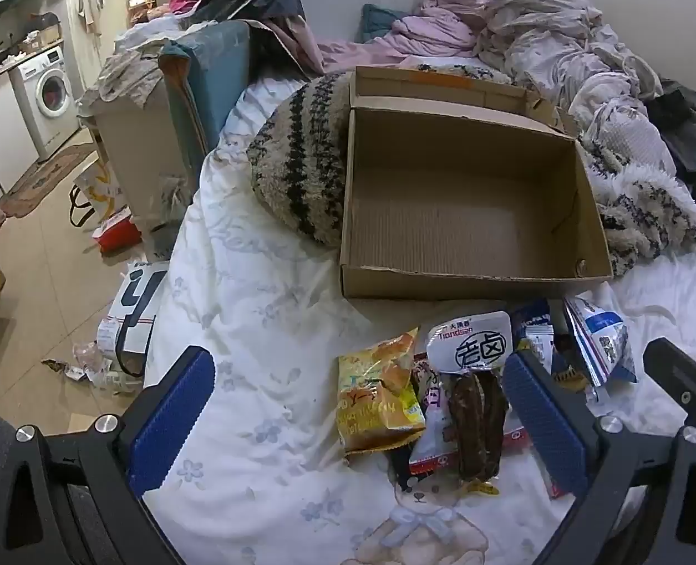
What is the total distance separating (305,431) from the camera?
0.267 metres

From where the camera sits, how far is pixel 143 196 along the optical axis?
882 millimetres

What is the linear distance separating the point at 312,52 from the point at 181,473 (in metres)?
1.051

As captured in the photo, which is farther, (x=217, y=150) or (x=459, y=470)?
(x=217, y=150)

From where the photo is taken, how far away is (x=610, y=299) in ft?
1.111

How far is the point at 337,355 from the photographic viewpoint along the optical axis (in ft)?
1.033

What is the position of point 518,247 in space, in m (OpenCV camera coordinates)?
(0.214, -0.040, 0.390)

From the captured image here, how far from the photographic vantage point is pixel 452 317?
34.3cm

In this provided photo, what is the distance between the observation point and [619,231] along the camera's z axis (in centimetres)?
34.5

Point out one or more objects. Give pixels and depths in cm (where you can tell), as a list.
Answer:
- cluttered floor (50, 285)
- yellow packet (377, 396): 22.7 cm
- blue-and-white bag (603, 340): 24.9 cm
- washing machine (50, 91)
- empty open cardboard box (466, 207): 40.9 cm
- fuzzy striped blanket (299, 157): 40.0 cm

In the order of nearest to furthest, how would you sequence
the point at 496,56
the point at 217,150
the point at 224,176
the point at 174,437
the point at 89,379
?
the point at 174,437, the point at 224,176, the point at 217,150, the point at 89,379, the point at 496,56

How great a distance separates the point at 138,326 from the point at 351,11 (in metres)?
1.634

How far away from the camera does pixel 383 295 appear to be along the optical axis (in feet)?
1.141

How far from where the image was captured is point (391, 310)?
0.349m

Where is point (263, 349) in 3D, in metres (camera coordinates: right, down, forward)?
(-0.080, 0.065, 0.315)

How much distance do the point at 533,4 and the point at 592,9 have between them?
0.830ft

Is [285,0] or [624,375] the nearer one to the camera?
[624,375]

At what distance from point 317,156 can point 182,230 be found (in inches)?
9.29
